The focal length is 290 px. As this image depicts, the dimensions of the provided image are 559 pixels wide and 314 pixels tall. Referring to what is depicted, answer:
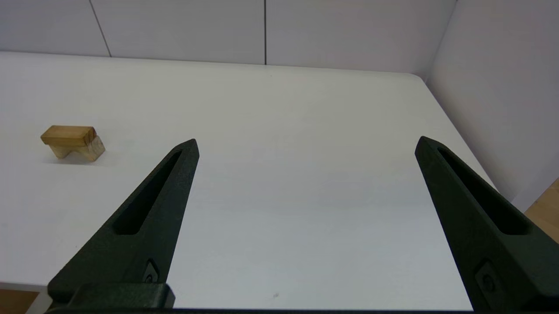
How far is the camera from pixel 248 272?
0.300 m

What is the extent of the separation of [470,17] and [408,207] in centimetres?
41.4

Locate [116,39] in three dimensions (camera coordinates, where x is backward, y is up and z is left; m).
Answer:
(-0.646, 0.305, 0.325)

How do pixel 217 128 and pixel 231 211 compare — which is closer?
pixel 231 211

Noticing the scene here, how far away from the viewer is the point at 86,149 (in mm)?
407

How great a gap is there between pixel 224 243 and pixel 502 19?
1.821 feet

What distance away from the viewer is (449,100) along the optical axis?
0.566 metres

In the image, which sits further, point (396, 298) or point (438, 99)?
point (438, 99)

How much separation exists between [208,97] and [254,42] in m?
0.182

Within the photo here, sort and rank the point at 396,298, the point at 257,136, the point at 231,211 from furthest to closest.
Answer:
the point at 257,136, the point at 231,211, the point at 396,298

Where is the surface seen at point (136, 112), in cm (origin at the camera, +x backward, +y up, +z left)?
(-51.5, 10.1, 21.7)

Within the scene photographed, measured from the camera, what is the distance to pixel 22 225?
331mm

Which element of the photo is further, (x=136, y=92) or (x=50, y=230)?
(x=136, y=92)

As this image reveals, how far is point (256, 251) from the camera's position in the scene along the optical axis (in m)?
0.318

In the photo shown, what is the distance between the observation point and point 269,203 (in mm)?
371

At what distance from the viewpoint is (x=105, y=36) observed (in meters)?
0.643

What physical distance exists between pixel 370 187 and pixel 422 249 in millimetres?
105

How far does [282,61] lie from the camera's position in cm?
65.8

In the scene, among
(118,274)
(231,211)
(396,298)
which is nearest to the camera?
(118,274)

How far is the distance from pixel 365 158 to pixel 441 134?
18.1cm

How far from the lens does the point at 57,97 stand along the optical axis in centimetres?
55.2

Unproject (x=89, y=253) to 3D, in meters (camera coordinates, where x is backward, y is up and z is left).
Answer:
(-0.070, -0.022, 0.042)

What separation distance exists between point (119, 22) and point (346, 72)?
21.33 inches
